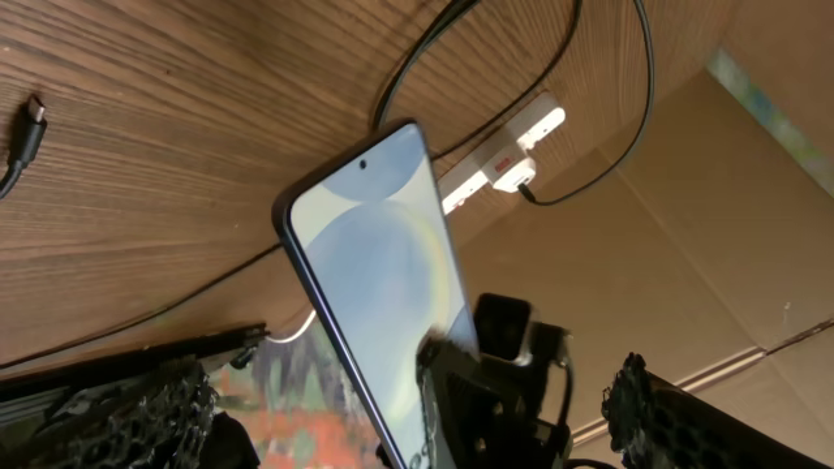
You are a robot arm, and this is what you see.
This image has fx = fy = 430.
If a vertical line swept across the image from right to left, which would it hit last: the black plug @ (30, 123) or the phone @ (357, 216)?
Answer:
the black plug
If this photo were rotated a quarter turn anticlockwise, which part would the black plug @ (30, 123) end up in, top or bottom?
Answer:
bottom
